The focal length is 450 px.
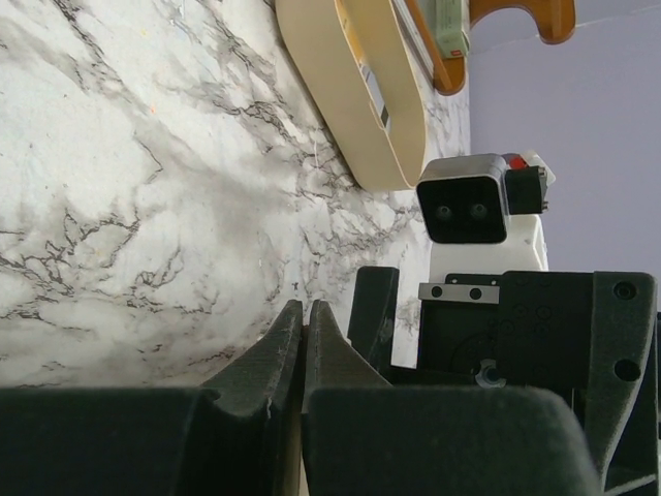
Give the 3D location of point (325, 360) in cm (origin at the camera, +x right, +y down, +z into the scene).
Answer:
(-0.1, 2.3, 9.2)

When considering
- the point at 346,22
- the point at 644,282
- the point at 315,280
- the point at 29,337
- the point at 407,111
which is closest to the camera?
the point at 29,337

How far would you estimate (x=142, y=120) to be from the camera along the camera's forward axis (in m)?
0.183

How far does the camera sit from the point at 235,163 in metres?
0.235

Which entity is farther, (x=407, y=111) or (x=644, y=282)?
(x=407, y=111)

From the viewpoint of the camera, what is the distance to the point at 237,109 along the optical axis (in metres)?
0.238

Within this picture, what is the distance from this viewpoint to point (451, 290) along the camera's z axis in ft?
0.754

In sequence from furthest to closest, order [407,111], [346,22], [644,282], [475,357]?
1. [407,111]
2. [346,22]
3. [475,357]
4. [644,282]

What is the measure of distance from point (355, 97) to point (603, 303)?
189mm

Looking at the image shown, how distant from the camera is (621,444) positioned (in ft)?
0.555

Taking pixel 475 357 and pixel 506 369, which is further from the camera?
pixel 475 357

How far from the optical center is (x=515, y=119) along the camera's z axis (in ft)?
2.771

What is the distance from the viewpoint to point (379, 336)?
213 millimetres

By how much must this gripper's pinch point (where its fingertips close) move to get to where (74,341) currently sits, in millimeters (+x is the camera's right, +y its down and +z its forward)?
(-81, 12, 4)

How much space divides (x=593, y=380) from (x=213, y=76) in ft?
0.696

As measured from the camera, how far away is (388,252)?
0.429 metres

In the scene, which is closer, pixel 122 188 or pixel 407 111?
pixel 122 188

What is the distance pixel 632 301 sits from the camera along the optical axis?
6.75 inches

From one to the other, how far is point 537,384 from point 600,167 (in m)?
0.706

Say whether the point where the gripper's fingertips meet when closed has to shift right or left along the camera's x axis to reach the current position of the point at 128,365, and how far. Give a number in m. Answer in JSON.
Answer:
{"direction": "left", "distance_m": 0.071}

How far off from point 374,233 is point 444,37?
0.321 metres

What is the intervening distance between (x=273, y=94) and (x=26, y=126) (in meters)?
0.151

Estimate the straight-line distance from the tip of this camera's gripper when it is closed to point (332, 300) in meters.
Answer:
0.175

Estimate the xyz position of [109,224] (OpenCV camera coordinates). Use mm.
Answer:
(-83, -9, 167)

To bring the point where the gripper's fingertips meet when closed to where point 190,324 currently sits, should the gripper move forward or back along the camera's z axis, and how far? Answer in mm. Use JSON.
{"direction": "forward", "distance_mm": 52}

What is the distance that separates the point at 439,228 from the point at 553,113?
2.336 feet

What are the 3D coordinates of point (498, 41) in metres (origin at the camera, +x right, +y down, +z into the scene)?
(0.325, -0.400, 0.867)
